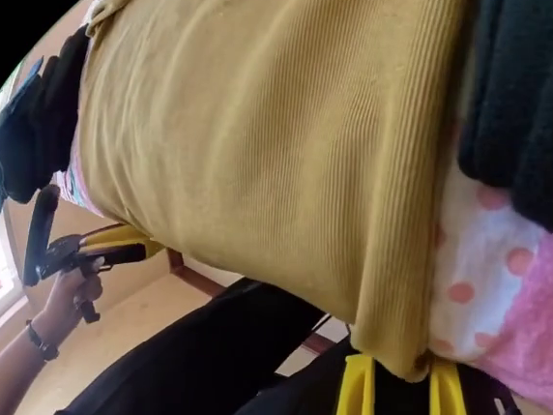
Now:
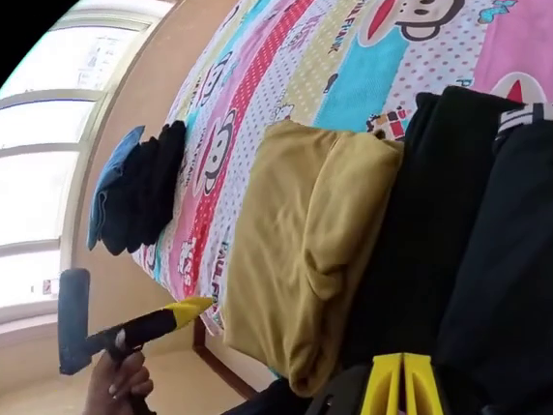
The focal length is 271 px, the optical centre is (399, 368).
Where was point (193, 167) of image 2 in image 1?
out of view
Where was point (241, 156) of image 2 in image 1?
out of view
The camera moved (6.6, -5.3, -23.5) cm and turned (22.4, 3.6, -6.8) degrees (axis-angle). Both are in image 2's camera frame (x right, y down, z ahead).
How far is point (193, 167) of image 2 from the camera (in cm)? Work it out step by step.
Match in image 1: out of view, so can't triangulate
Estimated depth ≈ 40.3 cm
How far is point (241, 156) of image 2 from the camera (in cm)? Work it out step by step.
Match in image 1: out of view, so can't triangulate
Estimated depth ≈ 32.3 cm
